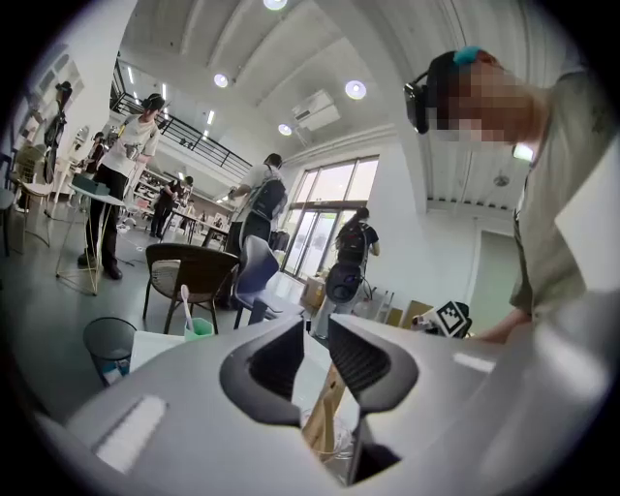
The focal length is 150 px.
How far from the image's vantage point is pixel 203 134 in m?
3.56

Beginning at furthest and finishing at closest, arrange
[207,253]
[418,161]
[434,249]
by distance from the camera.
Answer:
[434,249]
[418,161]
[207,253]

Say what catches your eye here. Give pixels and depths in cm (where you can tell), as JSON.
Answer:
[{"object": "wooden handles", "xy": [325, 412]}, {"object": "green cup", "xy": [199, 327], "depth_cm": 26.7}]

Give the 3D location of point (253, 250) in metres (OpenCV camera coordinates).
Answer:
(-0.406, 0.022, 0.943)

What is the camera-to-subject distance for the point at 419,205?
7.404 ft

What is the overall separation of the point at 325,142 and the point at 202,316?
17.705 ft

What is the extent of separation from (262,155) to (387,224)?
17.231 ft

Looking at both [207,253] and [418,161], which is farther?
[418,161]

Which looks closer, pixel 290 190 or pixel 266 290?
pixel 266 290

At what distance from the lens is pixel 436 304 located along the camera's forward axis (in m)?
1.91

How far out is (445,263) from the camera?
6.530ft

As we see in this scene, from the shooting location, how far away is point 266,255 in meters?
1.13

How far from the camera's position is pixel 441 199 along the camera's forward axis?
214.9 cm

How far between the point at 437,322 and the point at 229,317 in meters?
1.72

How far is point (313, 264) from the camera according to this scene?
416.8 cm

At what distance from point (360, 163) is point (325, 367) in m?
4.96

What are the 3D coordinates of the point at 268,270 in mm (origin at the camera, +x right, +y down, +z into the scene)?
(-359, 189, 1134)

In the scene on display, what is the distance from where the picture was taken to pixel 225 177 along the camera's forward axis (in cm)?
438.5
